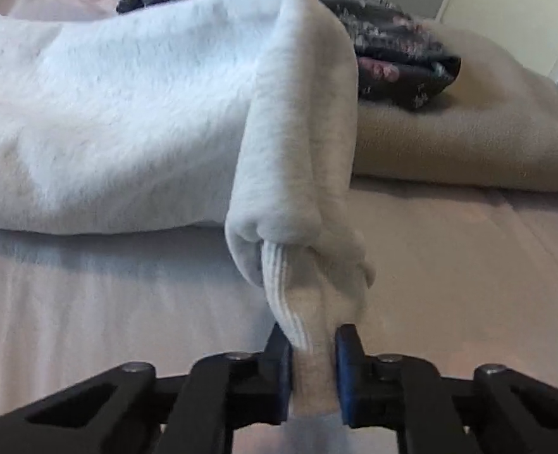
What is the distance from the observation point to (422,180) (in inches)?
13.76

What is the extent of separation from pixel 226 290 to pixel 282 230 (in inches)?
4.05

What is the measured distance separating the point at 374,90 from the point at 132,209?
0.193 meters

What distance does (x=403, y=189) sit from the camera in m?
0.348

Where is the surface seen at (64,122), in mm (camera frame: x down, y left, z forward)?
(-52, 109, 218)

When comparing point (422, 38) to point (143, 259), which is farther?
point (422, 38)

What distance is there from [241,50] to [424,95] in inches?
7.27

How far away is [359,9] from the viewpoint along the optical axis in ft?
1.129

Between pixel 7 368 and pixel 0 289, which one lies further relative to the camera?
pixel 0 289

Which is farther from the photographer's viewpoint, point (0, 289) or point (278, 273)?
point (0, 289)

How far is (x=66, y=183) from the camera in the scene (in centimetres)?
19.7

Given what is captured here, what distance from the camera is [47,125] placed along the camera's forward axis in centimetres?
21.0

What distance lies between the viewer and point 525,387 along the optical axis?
78mm

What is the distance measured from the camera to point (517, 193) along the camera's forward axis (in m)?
0.402

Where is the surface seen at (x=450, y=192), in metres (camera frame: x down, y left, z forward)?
(-0.028, -0.138, 0.364)

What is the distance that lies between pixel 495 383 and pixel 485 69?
0.423 m

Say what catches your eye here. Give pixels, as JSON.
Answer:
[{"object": "ribbed sleeve cuff", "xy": [306, 308]}]

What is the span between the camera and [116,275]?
0.212 metres
